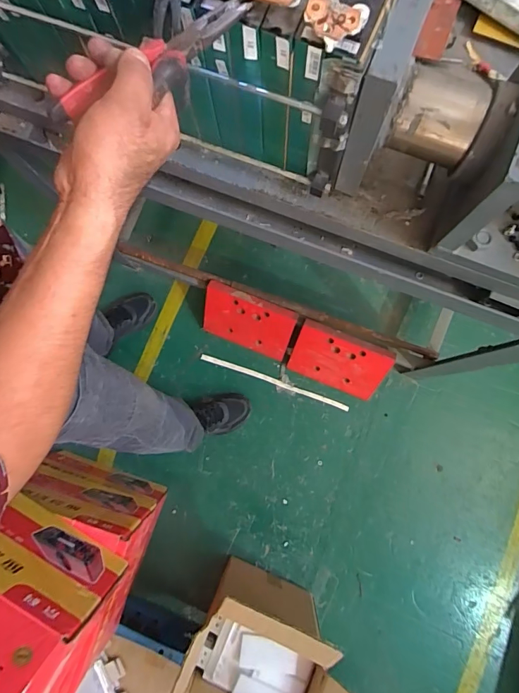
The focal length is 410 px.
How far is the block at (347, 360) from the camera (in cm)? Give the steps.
Edges: (294, 343), (383, 379)
Real size ≈ 28.5 cm
Size in pixels = √((383 - 294)² + (379 - 343)²) = 96 px
Depth = focal length × real size / size in pixels = 410 × 28.5 / 96 = 121.7 cm
